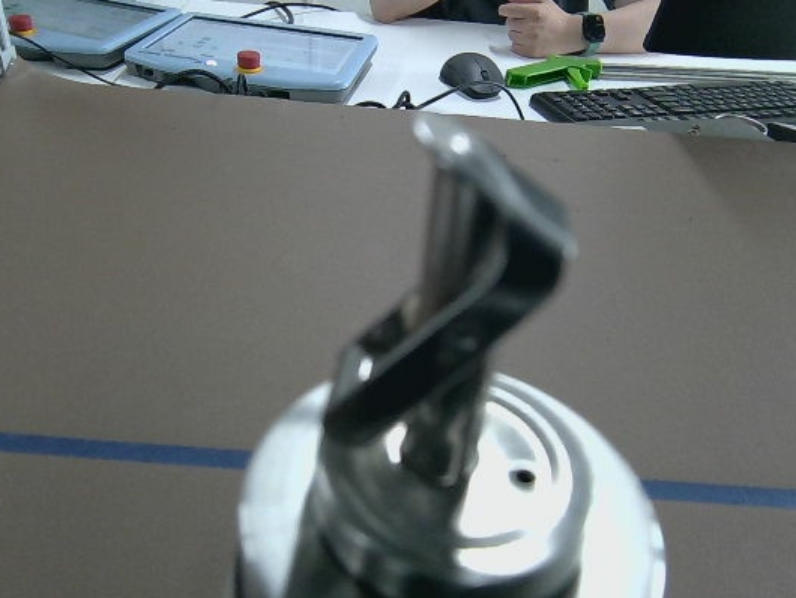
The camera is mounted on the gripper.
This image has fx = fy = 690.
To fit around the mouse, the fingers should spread 9.1cm.
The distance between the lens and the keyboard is 93.3cm.
